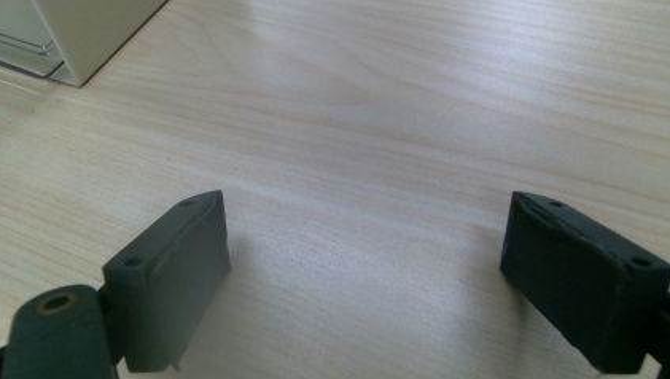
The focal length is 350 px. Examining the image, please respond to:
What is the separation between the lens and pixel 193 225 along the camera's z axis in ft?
0.264

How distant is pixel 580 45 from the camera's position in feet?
0.620

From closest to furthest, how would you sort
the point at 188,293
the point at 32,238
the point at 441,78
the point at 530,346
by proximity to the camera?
the point at 188,293
the point at 530,346
the point at 32,238
the point at 441,78

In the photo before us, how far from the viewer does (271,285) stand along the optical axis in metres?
0.126

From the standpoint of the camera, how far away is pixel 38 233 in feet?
0.454

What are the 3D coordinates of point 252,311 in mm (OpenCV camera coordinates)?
(-29, 43, 121)

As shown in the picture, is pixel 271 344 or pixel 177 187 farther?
pixel 177 187

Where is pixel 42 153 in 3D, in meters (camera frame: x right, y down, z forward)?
(-0.135, -0.017, 0.158)

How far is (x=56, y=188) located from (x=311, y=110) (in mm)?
117

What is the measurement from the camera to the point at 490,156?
15.3cm

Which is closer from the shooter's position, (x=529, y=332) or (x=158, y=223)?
(x=158, y=223)

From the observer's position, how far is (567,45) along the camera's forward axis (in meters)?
0.189

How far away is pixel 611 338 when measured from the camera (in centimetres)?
6.7

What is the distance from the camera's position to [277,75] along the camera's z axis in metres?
0.180

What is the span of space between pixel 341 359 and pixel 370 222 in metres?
0.051

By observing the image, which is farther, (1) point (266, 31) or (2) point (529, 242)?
(1) point (266, 31)

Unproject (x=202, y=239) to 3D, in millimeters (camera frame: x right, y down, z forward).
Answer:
(-32, 12, 84)

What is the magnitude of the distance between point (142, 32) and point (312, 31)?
101 mm

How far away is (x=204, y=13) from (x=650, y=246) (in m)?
0.251

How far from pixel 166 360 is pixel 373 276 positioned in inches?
2.95

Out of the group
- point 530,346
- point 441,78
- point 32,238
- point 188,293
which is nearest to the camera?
point 188,293

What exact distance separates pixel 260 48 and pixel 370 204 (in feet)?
0.371

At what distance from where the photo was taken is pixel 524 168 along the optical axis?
0.150 metres
